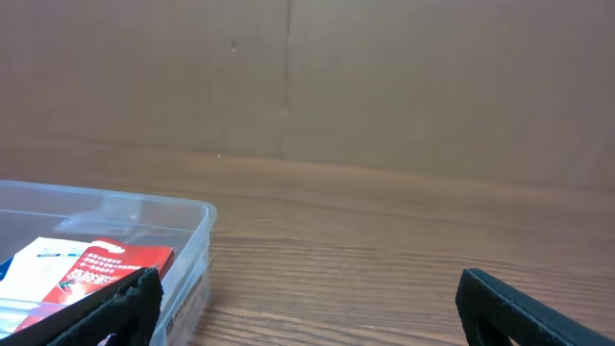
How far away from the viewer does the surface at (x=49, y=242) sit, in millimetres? Around 313 mm
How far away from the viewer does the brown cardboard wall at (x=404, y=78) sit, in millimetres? Around 566 mm
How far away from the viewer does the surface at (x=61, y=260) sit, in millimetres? Around 290 mm
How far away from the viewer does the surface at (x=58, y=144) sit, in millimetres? Around 657 mm
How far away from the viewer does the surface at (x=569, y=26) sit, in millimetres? Around 506 mm
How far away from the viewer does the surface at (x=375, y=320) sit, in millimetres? Around 305 mm
